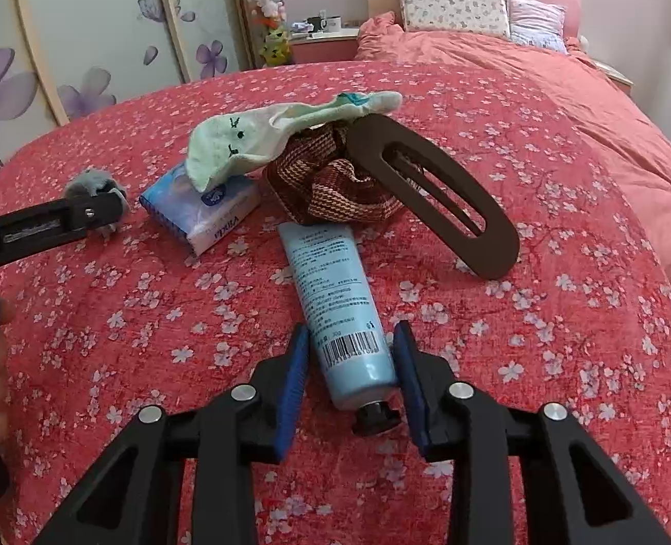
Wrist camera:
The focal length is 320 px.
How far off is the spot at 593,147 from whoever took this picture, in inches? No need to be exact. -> 25 in.
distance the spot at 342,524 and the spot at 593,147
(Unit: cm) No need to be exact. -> 102 cm.
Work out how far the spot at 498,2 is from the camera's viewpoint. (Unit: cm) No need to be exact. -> 118 cm.
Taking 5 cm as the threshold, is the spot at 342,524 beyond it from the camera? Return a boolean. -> True
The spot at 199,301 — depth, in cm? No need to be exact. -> 15 cm.
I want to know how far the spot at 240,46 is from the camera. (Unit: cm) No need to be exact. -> 172 cm.
